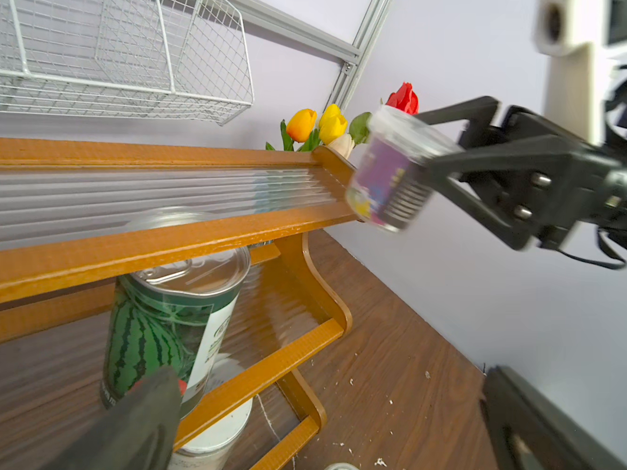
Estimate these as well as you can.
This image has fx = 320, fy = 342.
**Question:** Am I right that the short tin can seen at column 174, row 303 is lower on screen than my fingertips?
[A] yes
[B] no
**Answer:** [B]

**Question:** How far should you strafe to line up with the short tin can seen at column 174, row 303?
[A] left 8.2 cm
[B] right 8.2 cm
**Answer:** [A]

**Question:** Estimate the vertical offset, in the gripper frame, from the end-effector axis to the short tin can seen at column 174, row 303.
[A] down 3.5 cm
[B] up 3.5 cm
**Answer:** [A]

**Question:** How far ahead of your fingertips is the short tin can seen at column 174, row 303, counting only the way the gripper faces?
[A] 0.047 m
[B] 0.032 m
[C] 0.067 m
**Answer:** [C]

